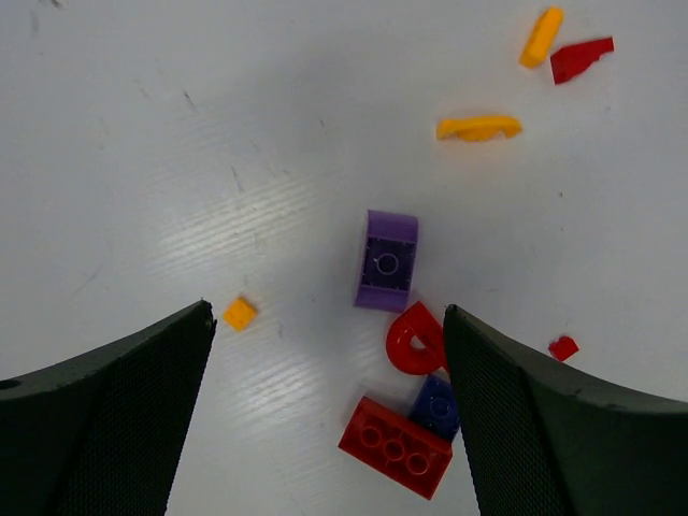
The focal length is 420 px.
- How long would the purple lego at (392, 233) be if I held it up to a ruler?
- About 0.059 meters, I think.
- How far would I have to move to get from the purple lego at (392, 233) to the small orange brick at (240, 314) in a straight line?
- Estimated: 0.109 meters.
- What distance is the small orange brick at (240, 314) from the camera at?
- That's 0.269 meters.
- How much jaw opening does the purple lego at (392, 233) require?
- 0.031 meters
